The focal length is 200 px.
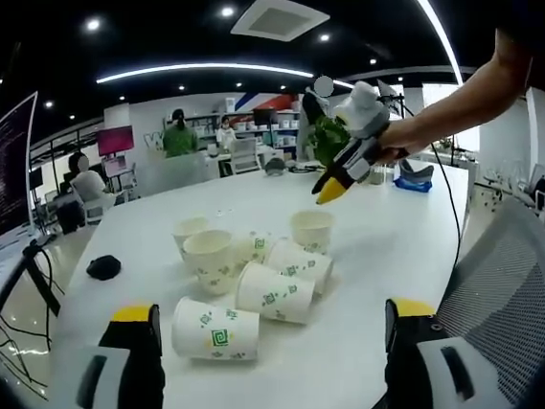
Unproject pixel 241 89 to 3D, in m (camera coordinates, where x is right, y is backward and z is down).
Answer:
(-0.902, -5.280, -3.408)

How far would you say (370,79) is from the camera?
176.28 inches

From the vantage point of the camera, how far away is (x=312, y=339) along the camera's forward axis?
0.199 m

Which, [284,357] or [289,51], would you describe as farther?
[289,51]

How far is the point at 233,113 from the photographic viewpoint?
5276 mm

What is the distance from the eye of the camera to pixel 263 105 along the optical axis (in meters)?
5.861

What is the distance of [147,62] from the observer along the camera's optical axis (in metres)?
2.418

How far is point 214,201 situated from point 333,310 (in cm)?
64.4

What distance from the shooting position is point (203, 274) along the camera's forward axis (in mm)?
263

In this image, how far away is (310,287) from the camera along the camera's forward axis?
0.219m

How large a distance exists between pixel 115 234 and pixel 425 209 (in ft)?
3.383

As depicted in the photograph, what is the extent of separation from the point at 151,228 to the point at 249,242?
1.382 feet

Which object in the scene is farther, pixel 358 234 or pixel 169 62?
pixel 169 62

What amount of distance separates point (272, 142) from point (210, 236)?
411.4 centimetres

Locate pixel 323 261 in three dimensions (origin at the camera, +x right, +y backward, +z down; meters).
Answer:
(0.069, -0.263, 0.078)

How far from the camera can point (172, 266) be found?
364mm

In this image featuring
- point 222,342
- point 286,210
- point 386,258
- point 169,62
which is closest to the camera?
point 222,342

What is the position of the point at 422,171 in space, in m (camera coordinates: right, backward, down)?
(0.605, -0.646, -0.136)

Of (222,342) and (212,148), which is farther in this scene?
(212,148)

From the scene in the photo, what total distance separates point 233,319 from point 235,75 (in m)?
5.523

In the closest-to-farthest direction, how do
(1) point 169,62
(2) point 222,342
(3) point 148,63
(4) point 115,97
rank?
(2) point 222,342 < (3) point 148,63 < (1) point 169,62 < (4) point 115,97

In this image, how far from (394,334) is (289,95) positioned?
7.273 m

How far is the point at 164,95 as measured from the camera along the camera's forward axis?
4097mm
